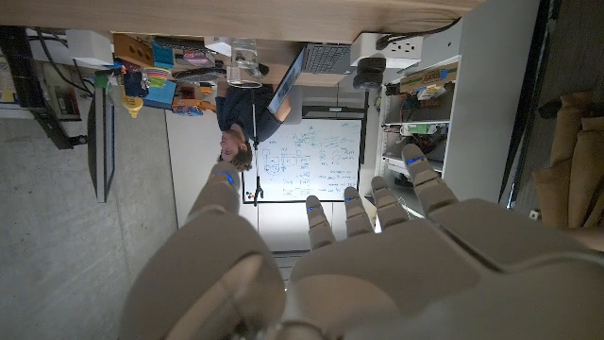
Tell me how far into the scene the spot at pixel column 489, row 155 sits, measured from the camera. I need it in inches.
I'd say 53.2 in.
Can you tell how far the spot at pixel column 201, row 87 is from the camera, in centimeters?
176.8 cm, roughly.
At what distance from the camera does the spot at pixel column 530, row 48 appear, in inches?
Its depth is about 49.7 in.
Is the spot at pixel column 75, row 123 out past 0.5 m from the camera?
yes
